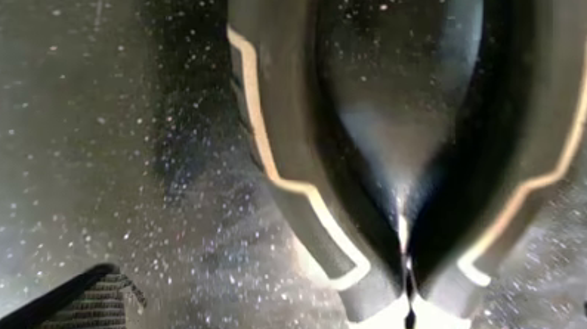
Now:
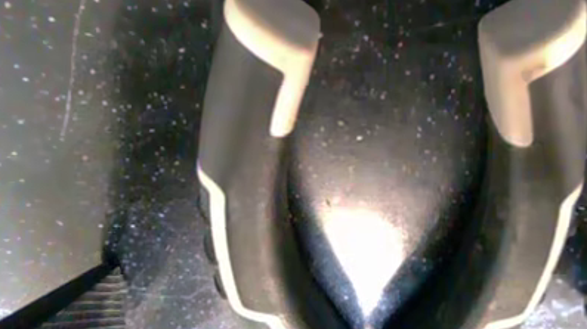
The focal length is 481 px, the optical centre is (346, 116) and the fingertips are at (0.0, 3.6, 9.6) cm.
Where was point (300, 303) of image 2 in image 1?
[335, 176]
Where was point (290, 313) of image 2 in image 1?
[326, 184]
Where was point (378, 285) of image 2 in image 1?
[411, 170]
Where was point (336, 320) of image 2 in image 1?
[371, 206]
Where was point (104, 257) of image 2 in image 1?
[144, 155]
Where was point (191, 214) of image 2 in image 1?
[224, 101]
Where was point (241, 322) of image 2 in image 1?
[279, 204]
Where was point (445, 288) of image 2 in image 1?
[476, 164]
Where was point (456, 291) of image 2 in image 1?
[486, 163]
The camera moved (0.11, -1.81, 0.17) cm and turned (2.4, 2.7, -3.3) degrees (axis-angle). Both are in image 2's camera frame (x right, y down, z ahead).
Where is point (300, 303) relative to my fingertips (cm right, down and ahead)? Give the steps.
Same point in image 1: (335, 176)
Lens distortion: small
Corrected for the turn = (335, 176) rotated by (-2.4, -2.7, 3.3) degrees = (308, 195)
Shift in y = 195 - 303 = -108 px
Pixels from centre = 195 - 116 = 79 px
Depth = (focal length × move down - pixels from centre × move ahead) / shift = (481 × (-1.81) - 79 × 0.17) / (-108) = (-870.61 - 13.43) / (-108) = -884.04 / (-108) = 8.2 cm
Right of the camera = (x - centre x) × depth / focal length = (300 - 346) × 8.2 / 481 = -0.8 cm
Down from the camera = (y - centre y) × depth / focal length = (303 - 116) × 8.2 / 481 = 3.2 cm
Offset = (right, down, depth) - fingertips = (-0.8, 3.2, 8.2) - (0.0, 3.6, 9.6) = (-0.8, -0.4, -1.4) cm
Would the fingertips close on that exact spot? yes
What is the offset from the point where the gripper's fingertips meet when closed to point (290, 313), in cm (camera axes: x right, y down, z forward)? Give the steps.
Same point in image 1: (326, 184)
Lens distortion: small
Corrected for the turn = (326, 184) rotated by (-2.4, -2.7, 3.3) degrees = (299, 203)
Shift in y = 203 - 313 = -110 px
Pixels from centre = 203 - 116 = 87 px
Depth = (focal length × move down - pixels from centre × move ahead) / shift = (481 × (-1.81) - 87 × 0.17) / (-110) = (-870.61 - 14.79) / (-110) = -885.4 / (-110) = 8.0 cm
Right of the camera = (x - centre x) × depth / focal length = (290 - 346) × 8.0 / 481 = -0.9 cm
Down from the camera = (y - centre y) × depth / focal length = (313 - 116) × 8.0 / 481 = 3.3 cm
Offset = (right, down, depth) - fingertips = (-0.9, 3.3, 8.0) - (0.0, 3.6, 9.6) = (-0.9, -0.3, -1.6) cm
Would the fingertips close on that exact spot? yes
